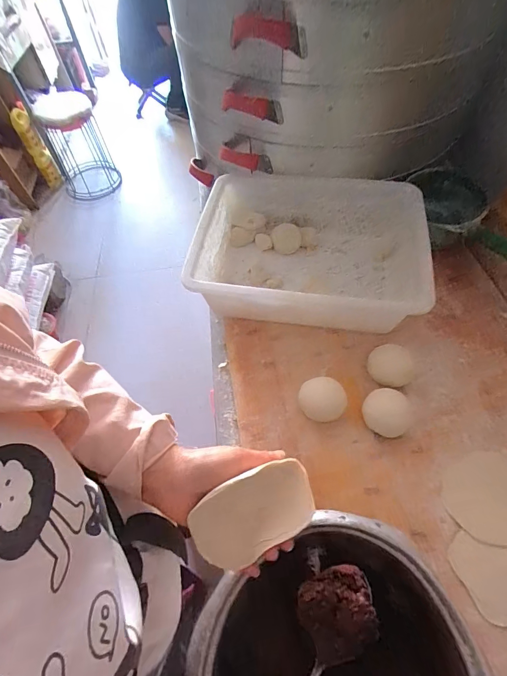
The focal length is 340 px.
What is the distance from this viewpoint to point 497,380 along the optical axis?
0.598 metres

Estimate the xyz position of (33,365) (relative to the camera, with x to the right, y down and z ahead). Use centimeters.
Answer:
(-15.0, 1.9, 23.2)

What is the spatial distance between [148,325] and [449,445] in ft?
6.127

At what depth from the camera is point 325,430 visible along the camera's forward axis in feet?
1.857

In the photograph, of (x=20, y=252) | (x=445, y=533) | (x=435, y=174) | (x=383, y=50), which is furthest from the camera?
(x=20, y=252)

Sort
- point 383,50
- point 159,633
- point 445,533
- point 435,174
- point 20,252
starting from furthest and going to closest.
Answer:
point 20,252
point 435,174
point 383,50
point 445,533
point 159,633

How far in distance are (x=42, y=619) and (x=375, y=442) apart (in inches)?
18.88

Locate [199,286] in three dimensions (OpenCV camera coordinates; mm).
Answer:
(-92, -88, 587)

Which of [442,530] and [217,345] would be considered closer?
[442,530]

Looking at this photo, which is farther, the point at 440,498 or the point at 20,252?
the point at 20,252

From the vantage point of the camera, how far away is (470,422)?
560 millimetres

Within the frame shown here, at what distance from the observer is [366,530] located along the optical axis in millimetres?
357

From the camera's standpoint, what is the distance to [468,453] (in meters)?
0.532

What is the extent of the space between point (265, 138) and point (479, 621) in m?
0.835

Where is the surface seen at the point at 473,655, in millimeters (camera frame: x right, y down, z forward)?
(199, 287, 308)

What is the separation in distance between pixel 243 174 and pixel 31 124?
6.982 feet

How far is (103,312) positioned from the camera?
2047 mm

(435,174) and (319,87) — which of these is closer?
(319,87)

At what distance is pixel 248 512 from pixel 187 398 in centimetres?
185.5

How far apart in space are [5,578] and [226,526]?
0.630 feet

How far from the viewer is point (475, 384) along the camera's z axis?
1.958 ft

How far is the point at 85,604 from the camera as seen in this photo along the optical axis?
205 mm

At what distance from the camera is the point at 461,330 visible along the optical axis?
2.135ft
